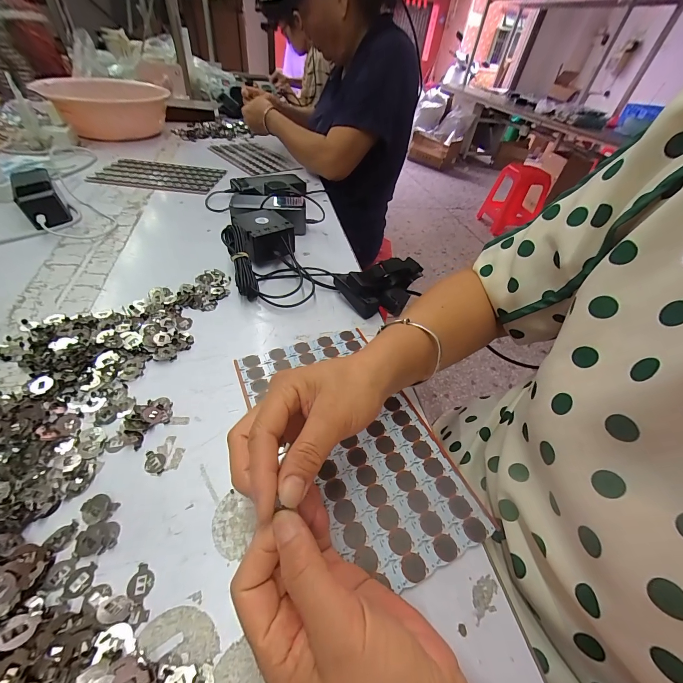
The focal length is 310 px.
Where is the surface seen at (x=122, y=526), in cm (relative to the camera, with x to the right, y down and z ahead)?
(-16.3, 13.8, 22.9)

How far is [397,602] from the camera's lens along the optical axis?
0.598 feet

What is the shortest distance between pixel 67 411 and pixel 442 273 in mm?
1918

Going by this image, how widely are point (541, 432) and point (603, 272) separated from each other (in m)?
0.118

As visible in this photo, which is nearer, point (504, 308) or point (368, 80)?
point (504, 308)

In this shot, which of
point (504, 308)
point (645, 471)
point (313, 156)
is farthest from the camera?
point (313, 156)

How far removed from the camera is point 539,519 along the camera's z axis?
0.724 feet

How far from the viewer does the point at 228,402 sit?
311mm

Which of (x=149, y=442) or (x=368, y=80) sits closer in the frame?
(x=149, y=442)

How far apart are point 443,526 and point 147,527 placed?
22.8cm

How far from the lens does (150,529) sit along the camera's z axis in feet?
0.753

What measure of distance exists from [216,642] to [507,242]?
1.323 ft

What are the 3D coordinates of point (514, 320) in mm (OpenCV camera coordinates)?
(173, -21, 308)

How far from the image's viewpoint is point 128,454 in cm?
26.5

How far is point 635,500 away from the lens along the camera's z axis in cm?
16.7

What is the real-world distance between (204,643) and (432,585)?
15.3 cm

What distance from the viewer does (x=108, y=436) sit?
10.82 inches

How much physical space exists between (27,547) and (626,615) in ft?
1.152

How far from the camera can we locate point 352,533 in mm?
238

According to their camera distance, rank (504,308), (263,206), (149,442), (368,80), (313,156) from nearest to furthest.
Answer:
1. (149,442)
2. (504,308)
3. (263,206)
4. (368,80)
5. (313,156)

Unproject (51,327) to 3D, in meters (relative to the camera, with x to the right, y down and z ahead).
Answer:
(-0.330, -0.016, 0.351)

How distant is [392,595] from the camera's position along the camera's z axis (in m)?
0.188

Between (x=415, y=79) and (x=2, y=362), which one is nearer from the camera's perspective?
(x=2, y=362)
